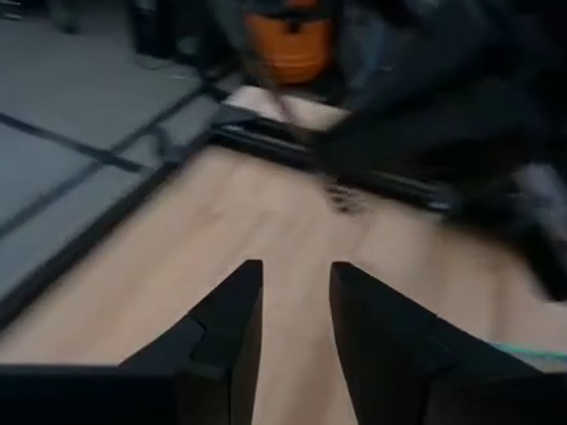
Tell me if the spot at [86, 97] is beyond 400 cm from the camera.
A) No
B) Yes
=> A
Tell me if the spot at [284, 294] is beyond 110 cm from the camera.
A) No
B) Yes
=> A
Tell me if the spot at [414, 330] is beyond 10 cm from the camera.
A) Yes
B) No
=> B
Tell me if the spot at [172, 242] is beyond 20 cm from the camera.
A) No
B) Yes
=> B
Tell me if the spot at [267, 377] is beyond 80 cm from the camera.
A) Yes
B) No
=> B
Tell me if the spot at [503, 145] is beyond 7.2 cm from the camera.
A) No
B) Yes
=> B
